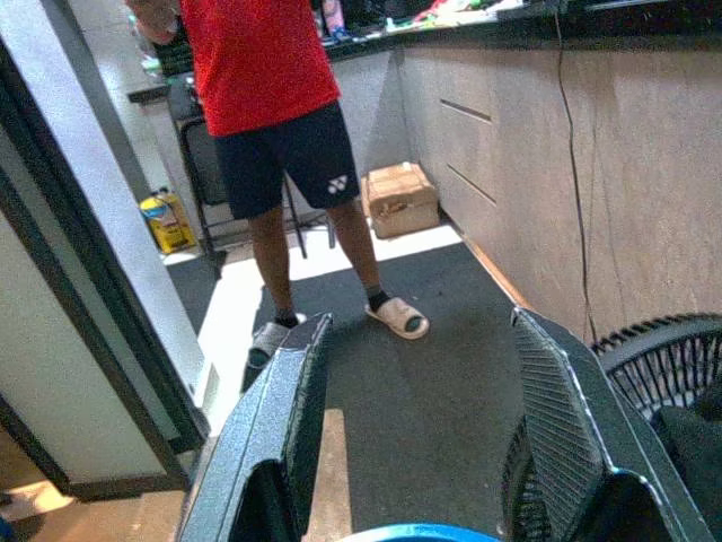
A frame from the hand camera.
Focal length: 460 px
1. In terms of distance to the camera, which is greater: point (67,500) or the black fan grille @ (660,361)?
point (67,500)
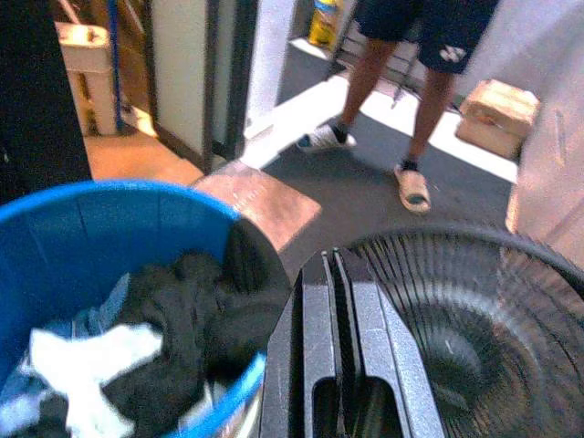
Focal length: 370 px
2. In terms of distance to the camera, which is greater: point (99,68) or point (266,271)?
point (99,68)
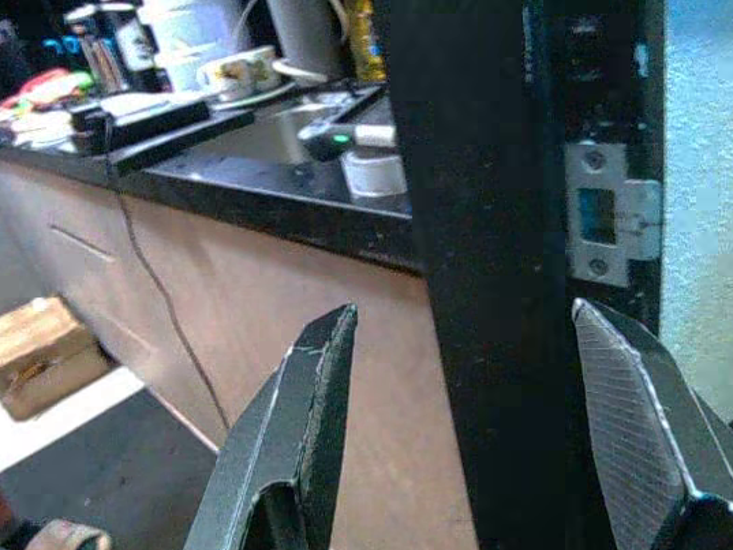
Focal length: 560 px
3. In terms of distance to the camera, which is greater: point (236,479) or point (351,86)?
point (351,86)
